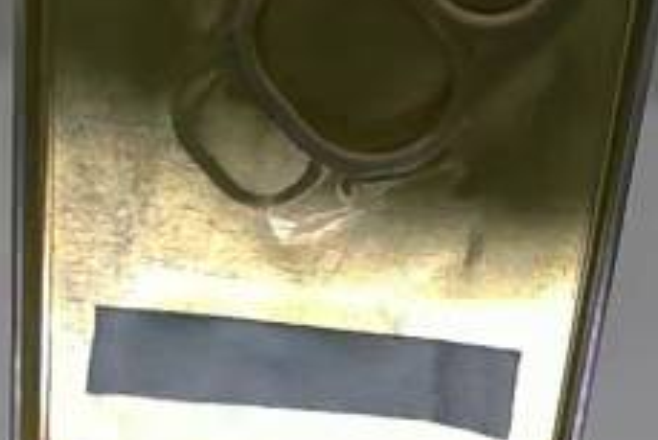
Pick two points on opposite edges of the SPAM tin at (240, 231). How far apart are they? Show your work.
Physical size ≈ 5.8 cm
Edge pixels: (16, 202), (609, 281)
Apparent size = sqrt((609 - 16)^2 + (281 - 202)^2) = 598 px
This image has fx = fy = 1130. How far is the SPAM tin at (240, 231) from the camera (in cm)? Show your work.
Distance = focal length * physical size / apparent size = 1130 * 5.8 / 598 = 11.0 cm
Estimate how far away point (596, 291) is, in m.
0.111
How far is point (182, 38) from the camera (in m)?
0.104
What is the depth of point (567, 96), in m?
0.103
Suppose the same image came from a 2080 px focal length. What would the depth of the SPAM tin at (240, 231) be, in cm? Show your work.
Distance = focal length * physical size / apparent size = 2080 * 5.8 / 598 = 20.2 cm
